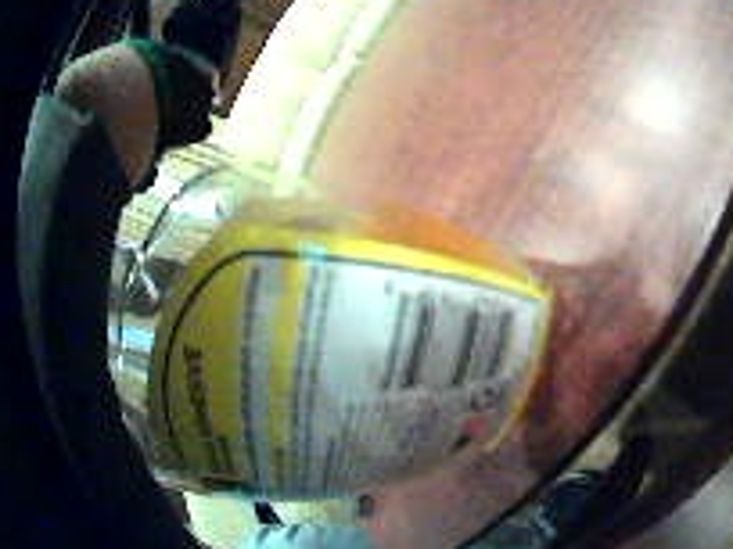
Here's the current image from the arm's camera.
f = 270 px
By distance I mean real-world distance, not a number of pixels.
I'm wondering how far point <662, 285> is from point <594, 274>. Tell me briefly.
approx 2.2 cm
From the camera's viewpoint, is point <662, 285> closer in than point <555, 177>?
yep
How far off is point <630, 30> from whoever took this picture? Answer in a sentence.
The depth is 4.3 cm.
